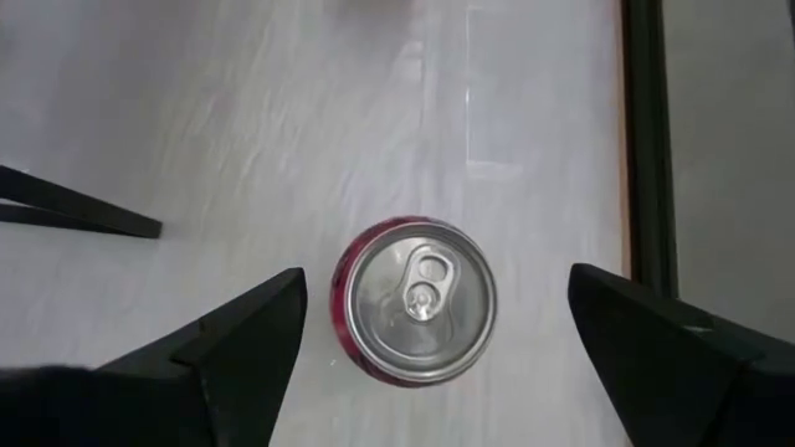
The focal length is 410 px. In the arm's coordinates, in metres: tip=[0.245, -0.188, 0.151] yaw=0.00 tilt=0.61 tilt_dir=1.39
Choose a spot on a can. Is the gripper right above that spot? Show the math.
Can: pixel (413, 281)
Going straight down, the gripper lands at: (411, 303)
Gap right in the image ~ 0.001 m
Gap up in the image ~ 0.008 m
Image right, in the arm's axes = (cos(yaw), sin(yaw)) = (cos(0.00), sin(0.00)) = (1.000, 0.000)
Image up, in the arm's axes = (-sin(yaw), cos(yaw)) = (0.000, 1.000)
Move = gap right * image right + gap up * image up = 0.001 * (1.000, 0.000) + 0.008 * (0.000, 1.000) = (0.001, 0.008) m
Goal = tip + move = (0.245, -0.188) + (0.001, 0.008) = (0.246, -0.180) m
Length of the move = sqrt(0.001**2 + 0.008**2) = 0.008 m
Lined up (within 0.02 m)? 0.008 < 0.02, so yes
